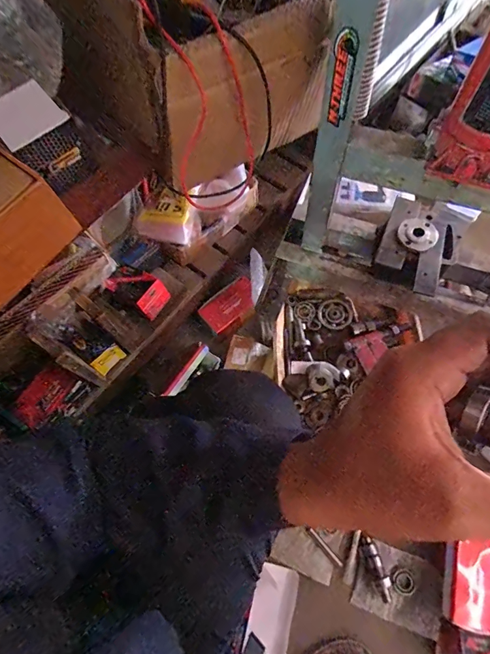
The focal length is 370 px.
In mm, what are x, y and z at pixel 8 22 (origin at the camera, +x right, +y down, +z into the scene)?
(-159, -204, 250)

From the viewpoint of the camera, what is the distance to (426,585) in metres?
0.603

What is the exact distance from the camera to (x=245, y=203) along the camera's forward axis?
0.720m

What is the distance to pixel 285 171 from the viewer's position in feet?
2.449

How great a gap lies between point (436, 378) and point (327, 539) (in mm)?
585

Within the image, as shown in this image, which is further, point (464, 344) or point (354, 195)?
point (354, 195)

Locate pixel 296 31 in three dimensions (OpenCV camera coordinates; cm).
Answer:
(4.9, -27.8, 35.2)

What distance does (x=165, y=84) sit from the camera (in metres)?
0.302

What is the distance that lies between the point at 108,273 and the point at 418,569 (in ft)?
2.344

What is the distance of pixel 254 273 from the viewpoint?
713 mm

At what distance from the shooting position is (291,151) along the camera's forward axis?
719mm

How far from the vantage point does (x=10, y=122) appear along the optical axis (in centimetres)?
30.5

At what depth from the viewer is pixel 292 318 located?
789mm

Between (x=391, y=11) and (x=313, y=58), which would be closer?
(x=313, y=58)

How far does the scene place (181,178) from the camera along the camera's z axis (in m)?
0.379

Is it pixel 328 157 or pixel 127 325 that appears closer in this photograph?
pixel 328 157

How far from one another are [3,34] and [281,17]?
0.736 feet

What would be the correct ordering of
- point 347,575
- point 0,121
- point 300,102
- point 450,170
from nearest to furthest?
point 0,121
point 450,170
point 300,102
point 347,575

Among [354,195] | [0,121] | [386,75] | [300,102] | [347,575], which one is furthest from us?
[386,75]

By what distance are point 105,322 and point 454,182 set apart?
512 millimetres

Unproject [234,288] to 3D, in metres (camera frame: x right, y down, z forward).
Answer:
(-0.023, -0.081, 0.772)

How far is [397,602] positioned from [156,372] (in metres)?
0.574

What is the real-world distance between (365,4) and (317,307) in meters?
0.551
